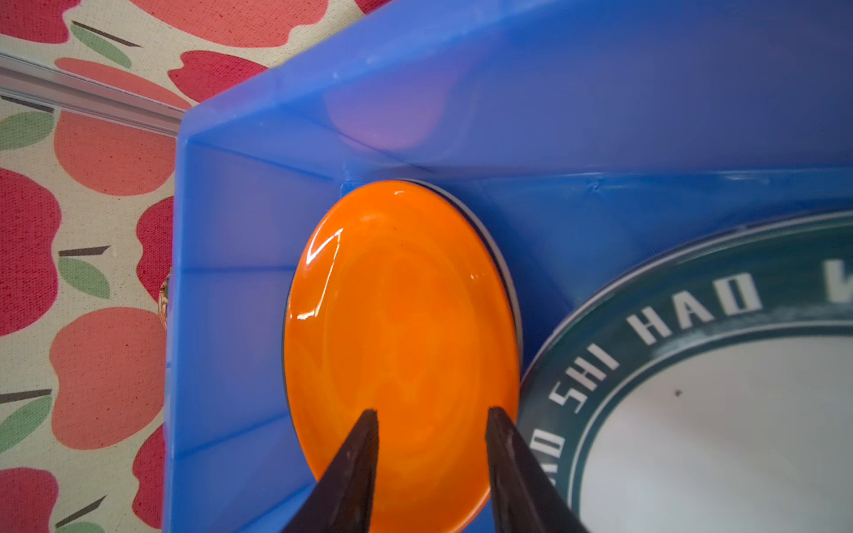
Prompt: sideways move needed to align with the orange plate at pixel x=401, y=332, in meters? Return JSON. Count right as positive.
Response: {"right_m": -0.014}

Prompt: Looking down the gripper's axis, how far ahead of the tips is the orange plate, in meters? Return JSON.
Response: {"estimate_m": 0.061}

